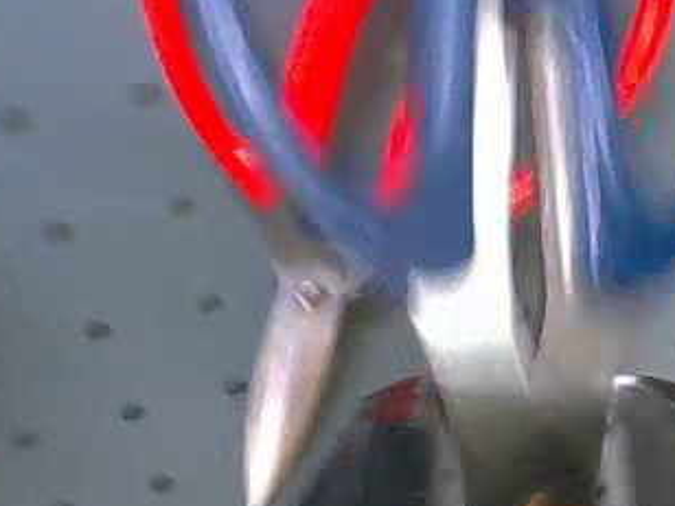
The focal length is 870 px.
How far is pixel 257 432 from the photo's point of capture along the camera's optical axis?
206 millimetres

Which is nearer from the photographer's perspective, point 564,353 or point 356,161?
point 564,353

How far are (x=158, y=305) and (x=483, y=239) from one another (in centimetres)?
11.8

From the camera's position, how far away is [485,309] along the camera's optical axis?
0.316ft

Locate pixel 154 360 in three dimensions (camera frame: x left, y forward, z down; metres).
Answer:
(0.042, 0.206, 0.025)

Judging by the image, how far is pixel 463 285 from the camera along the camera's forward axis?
0.316 ft

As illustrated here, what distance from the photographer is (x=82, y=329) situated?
0.20 meters

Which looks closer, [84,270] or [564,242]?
[564,242]

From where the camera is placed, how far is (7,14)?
0.544ft

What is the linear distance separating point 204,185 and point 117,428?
0.07 m

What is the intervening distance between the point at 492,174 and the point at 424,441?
0.03 metres

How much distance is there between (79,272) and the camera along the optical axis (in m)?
0.19

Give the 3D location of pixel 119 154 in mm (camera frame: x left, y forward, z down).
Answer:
(42, 181, -19)

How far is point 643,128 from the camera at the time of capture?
0.638 ft

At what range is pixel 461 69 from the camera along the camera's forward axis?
9.5 cm

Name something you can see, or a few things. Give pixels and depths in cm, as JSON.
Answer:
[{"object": "dark blue-handled scissors", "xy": [483, 88], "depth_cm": 9.7}]

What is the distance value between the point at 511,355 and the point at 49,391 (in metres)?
0.14

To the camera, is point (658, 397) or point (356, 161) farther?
point (356, 161)
